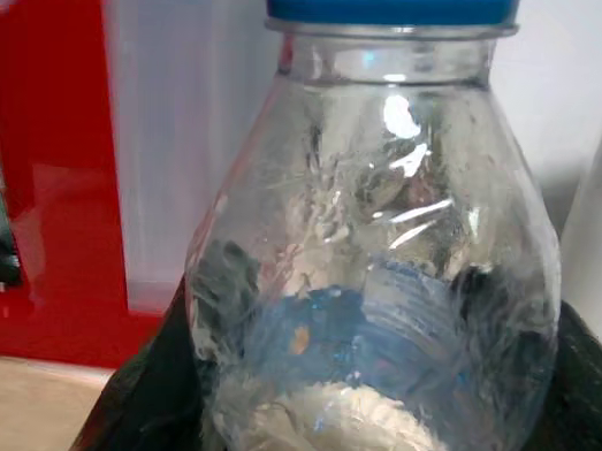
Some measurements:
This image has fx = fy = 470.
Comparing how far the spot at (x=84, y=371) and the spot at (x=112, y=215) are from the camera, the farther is the spot at (x=84, y=371).
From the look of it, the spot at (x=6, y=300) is 0.24m from the camera.
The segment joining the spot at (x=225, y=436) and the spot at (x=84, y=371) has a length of 0.22m.
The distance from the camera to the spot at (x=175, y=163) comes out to 0.22m.
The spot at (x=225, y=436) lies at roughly 0.07m from the camera.
